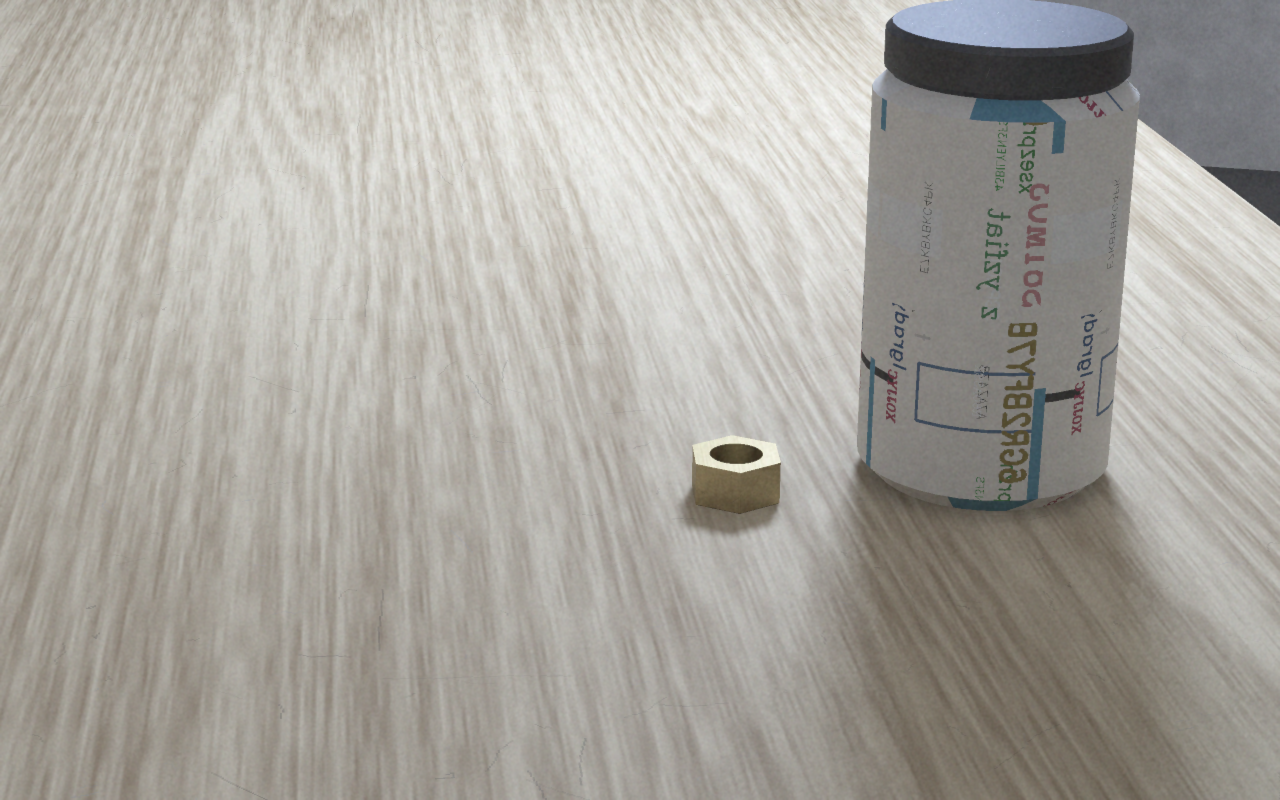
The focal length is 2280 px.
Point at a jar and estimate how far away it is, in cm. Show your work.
Location: (995, 250)
Endpoints: (865, 247), (1124, 262)
Apparent size = √((1124 - 865)² + (262 - 247)²) = 259 px
Actual size ≈ 7.6 cm
Distance = focal length × actual size / apparent size = 2280 × 7.6 / 259 = 66.9 cm
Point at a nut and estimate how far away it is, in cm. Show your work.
Location: (736, 474)
Endpoints: (692, 474), (779, 474)
Apparent size = 779 - 692 = 87 px
Actual size ≈ 2.6 cm
Distance = focal length × actual size / apparent size = 2280 × 2.6 / 87 = 68.1 cm
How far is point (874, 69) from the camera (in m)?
1.23
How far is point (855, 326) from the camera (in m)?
0.84
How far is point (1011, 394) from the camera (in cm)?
66.8
